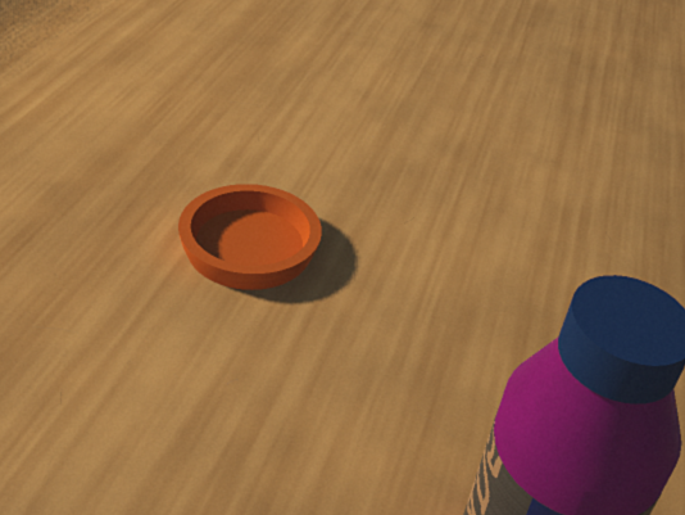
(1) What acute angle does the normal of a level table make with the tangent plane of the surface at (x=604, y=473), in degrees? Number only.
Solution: 24
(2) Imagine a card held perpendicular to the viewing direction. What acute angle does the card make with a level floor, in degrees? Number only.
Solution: 49
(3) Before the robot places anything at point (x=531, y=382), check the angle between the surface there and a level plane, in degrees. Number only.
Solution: 66
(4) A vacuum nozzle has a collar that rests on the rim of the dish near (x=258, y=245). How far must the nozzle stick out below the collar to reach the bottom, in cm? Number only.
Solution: 0.9
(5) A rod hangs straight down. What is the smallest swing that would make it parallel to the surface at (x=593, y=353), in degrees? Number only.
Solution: 0
